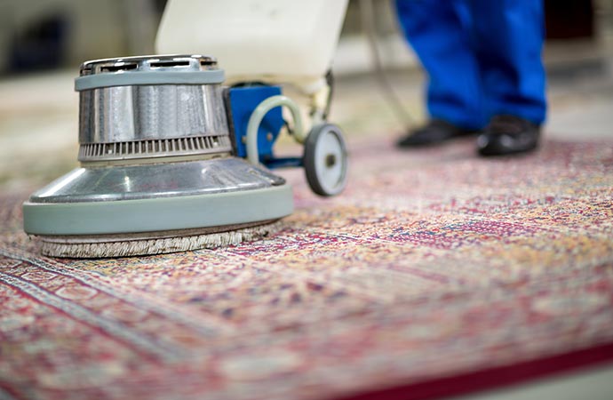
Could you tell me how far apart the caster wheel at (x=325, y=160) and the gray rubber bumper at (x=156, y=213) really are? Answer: It comes to 0.41 m.
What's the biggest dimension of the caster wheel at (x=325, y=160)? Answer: Roughly 0.13 m at its longest.
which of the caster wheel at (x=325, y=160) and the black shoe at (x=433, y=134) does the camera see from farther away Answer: the black shoe
